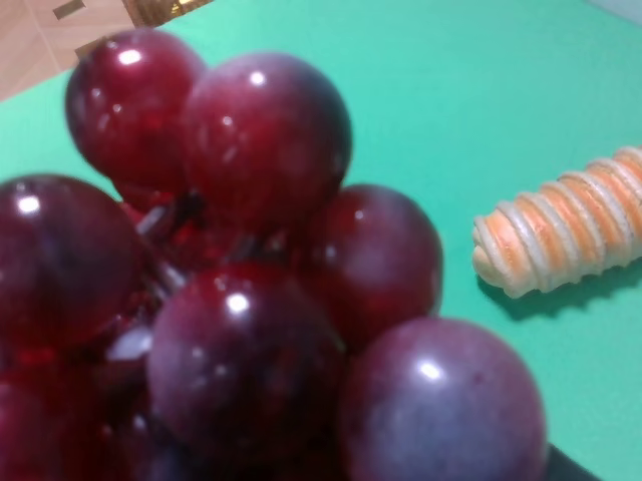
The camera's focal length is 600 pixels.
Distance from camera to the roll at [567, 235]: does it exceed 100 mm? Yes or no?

yes

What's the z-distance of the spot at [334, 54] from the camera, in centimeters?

Approximately 53.4 cm.

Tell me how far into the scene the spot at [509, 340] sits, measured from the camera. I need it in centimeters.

It's 32.8 cm away.

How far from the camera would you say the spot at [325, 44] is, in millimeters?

547 mm or so.

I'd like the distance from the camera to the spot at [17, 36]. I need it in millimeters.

The depth is 1690 mm.

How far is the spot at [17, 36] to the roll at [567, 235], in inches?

The distance is about 69.8 in.

